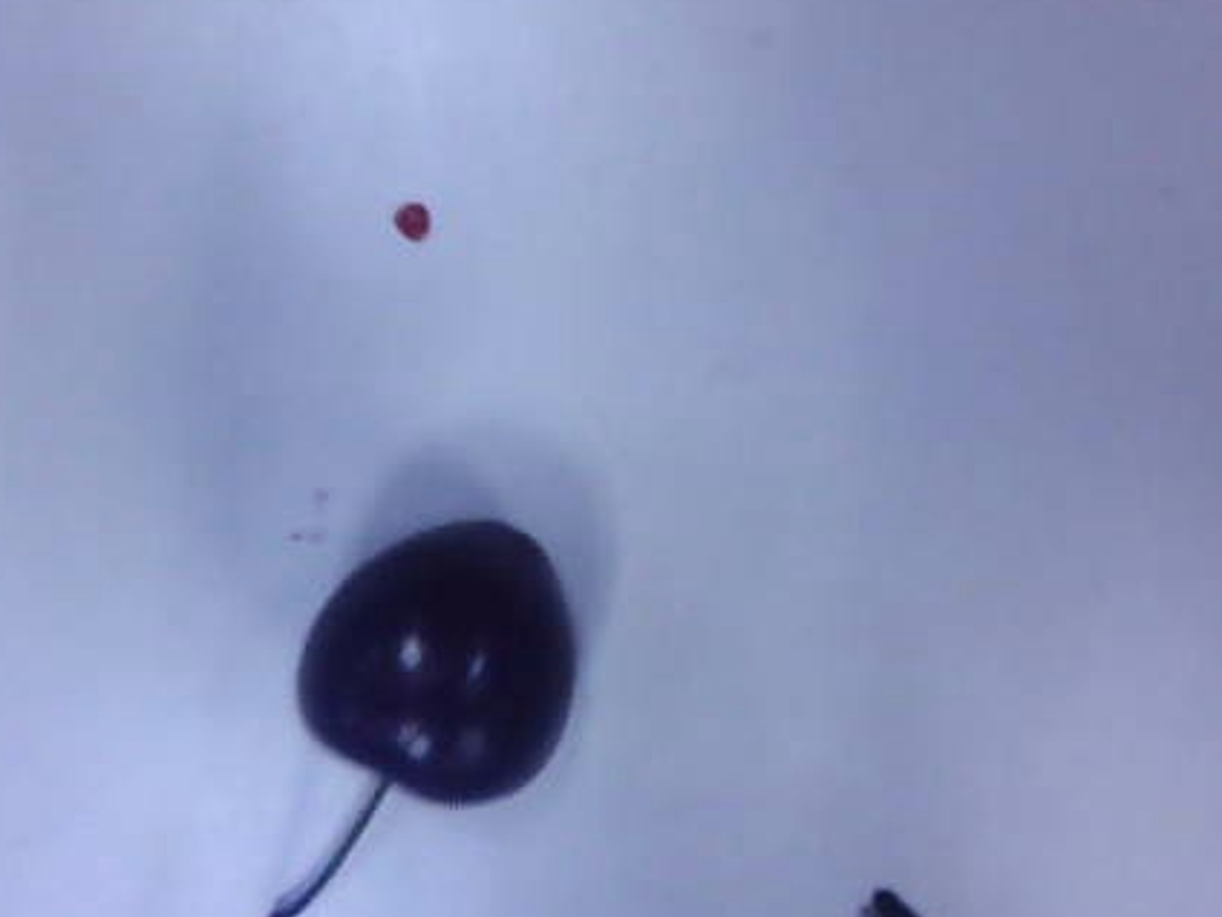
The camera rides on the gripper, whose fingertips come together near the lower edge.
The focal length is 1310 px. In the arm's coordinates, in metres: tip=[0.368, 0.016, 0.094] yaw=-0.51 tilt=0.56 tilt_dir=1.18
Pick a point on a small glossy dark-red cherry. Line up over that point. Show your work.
Small glossy dark-red cherry: at (442, 661)
Going straight down, the gripper lands at: (433, 749)
Gap right in the picture ≈ 0.000 m
Gap up in the picture ≈ 0.009 m
Picture right, in the arm's axes = (cos(yaw), sin(yaw)) = (cos(-0.51), sin(-0.51)) = (0.873, -0.488)
Picture up, in the arm's axes = (-sin(yaw), cos(yaw)) = (0.488, 0.873)
Move = gap right × picture right + gap up × picture up = 0.000 × (0.873, -0.488) + 0.009 × (0.488, 0.873) = (0.004, 0.008) m
New position = tip + move = (0.368, 0.016) + (0.004, 0.008) = (0.372, 0.024) m
Distance to move = √(0.004² + 0.008²) = 0.009 m
Lined up to begin with (within 0.02 m)? 0.009 < 0.02, so yes
